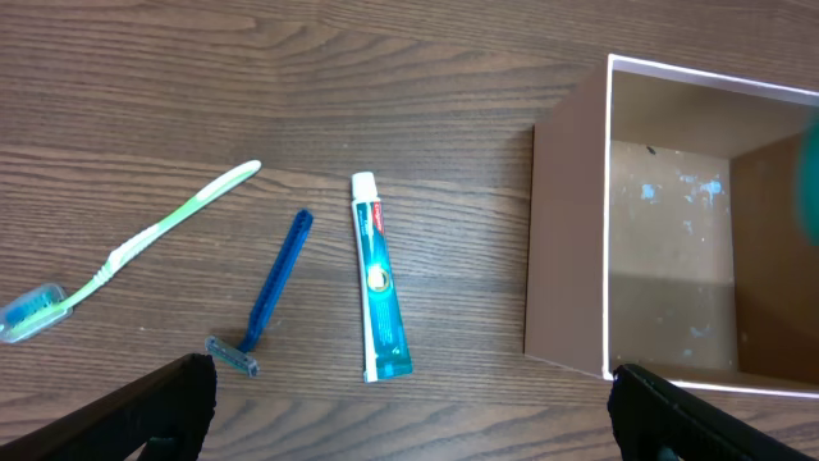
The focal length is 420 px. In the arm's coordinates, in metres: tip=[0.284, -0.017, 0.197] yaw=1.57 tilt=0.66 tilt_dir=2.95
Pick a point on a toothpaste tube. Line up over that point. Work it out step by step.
Toothpaste tube: pixel (388, 363)
Where the gripper would land: (365, 334)
Offset right in the image ~ 0.016 m
Offset up in the image ~ -0.019 m
Image right, in the arm's axes = (cos(yaw), sin(yaw)) = (cos(1.57), sin(1.57)) = (0.001, 1.000)
Image up, in the arm's axes = (-sin(yaw), cos(yaw)) = (-1.000, 0.001)
Move = offset right * image right + offset up * image up = 0.016 * (0.001, 1.000) + (-0.019) * (-1.000, 0.001) = (0.019, 0.016) m
New position = tip + move = (0.284, -0.017) + (0.019, 0.016) = (0.303, -0.001) m
Distance to move = sqrt(0.019**2 + 0.016**2) = 0.025 m
Lined up before moving (within 0.02 m)? 0.025 >= 0.02, so no
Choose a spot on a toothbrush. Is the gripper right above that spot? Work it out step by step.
Toothbrush: pixel (41, 307)
Where the gripper would land: (365, 334)
Offset right in the image ~ -0.204 m
Offset up in the image ~ 0.015 m
Image right, in the arm's axes = (cos(yaw), sin(yaw)) = (cos(1.57), sin(1.57)) = (0.001, 1.000)
Image up, in the arm's axes = (-sin(yaw), cos(yaw)) = (-1.000, 0.001)
Move = offset right * image right + offset up * image up = -0.204 * (0.001, 1.000) + 0.015 * (-1.000, 0.001) = (-0.015, -0.204) m
New position = tip + move = (0.284, -0.017) + (-0.015, -0.204) = (0.269, -0.221) m
Distance to move = sqrt((-0.015)**2 + (-0.204)**2) = 0.205 m
Lined up (within 0.02 m)? 0.205 >= 0.02, so no
